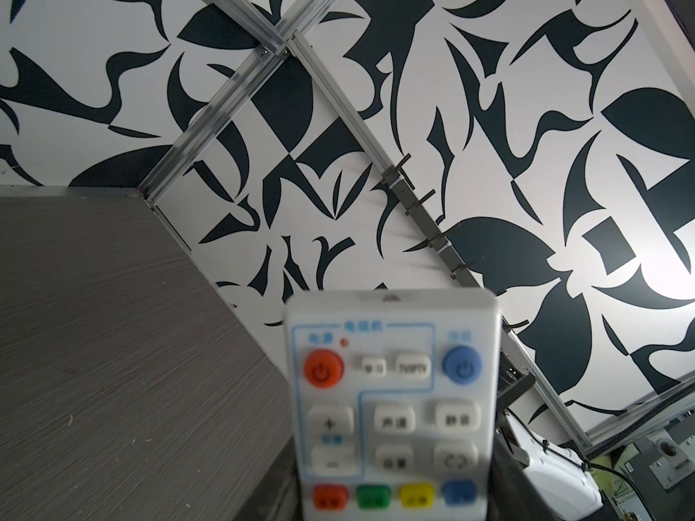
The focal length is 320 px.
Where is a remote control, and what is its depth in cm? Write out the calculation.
Location: (391, 355)
Endpoints: (294, 432), (493, 429)
Apparent size = √((493 - 294)² + (432 - 429)²) = 199 px
Real size ≈ 4.7 cm
Distance from the camera = focal length · real size / apparent size = 320 · 4.7 / 199 = 7.6 cm
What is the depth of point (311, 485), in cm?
7.7
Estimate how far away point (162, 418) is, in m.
0.47
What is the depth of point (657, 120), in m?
0.57
